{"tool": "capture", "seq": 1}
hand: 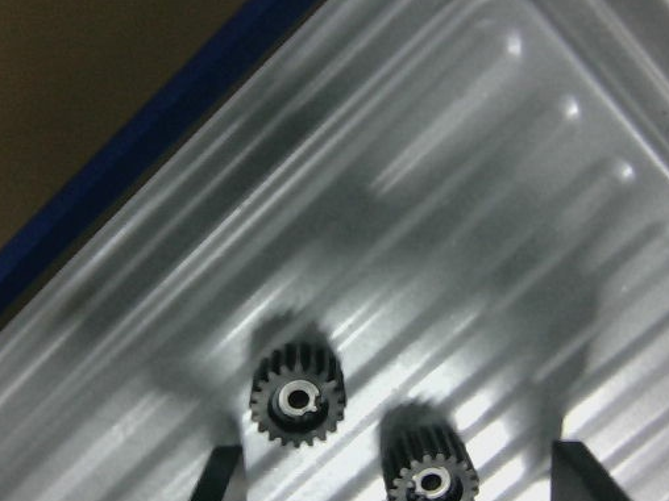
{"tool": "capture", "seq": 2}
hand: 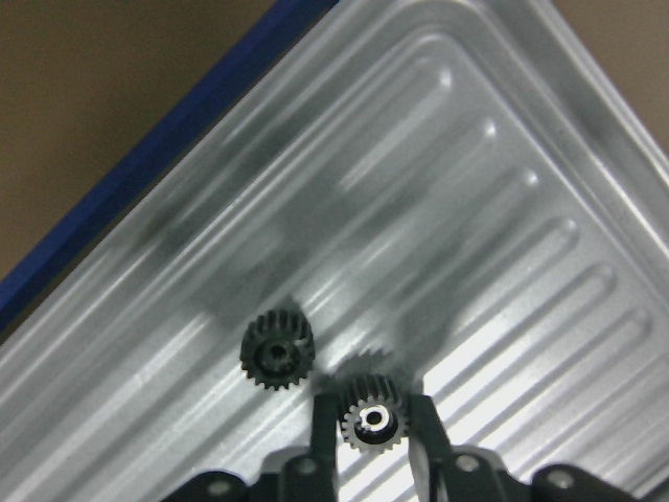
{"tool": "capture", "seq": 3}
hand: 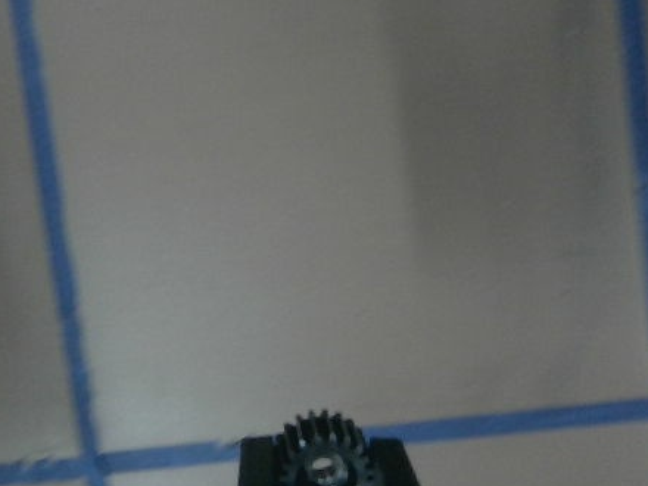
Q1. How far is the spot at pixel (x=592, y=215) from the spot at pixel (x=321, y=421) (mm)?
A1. The estimated distance from the spot at pixel (x=321, y=421) to the spot at pixel (x=592, y=215) is 180 millimetres.

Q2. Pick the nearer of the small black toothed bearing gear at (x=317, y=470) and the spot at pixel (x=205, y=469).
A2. Between the small black toothed bearing gear at (x=317, y=470) and the spot at pixel (x=205, y=469), the one that comes first in depth is the small black toothed bearing gear at (x=317, y=470).

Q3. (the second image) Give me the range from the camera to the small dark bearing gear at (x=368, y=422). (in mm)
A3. Relative to the camera, the small dark bearing gear at (x=368, y=422) sits at a depth of 147 millimetres.

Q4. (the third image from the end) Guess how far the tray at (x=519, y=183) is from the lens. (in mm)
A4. The photo places the tray at (x=519, y=183) at a depth of 136 millimetres.

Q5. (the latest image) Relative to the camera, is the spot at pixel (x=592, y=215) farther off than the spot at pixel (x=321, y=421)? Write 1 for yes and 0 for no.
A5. 1

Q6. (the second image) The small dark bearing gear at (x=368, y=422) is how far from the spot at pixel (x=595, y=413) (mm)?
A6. Between the spot at pixel (x=595, y=413) and the small dark bearing gear at (x=368, y=422), the distance is 78 millimetres.

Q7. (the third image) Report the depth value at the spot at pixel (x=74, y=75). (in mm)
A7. Looking through the camera, the spot at pixel (x=74, y=75) is about 272 millimetres away.

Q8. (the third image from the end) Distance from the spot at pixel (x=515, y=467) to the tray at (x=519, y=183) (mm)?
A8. The distance from the tray at (x=519, y=183) to the spot at pixel (x=515, y=467) is 71 millimetres.

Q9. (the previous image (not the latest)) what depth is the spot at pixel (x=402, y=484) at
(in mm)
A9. The camera is separated from the spot at pixel (x=402, y=484) by 123 millimetres.

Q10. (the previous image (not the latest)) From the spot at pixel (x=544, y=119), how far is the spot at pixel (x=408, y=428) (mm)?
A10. In the real scene, the spot at pixel (x=544, y=119) and the spot at pixel (x=408, y=428) are separated by 96 millimetres, point to point.

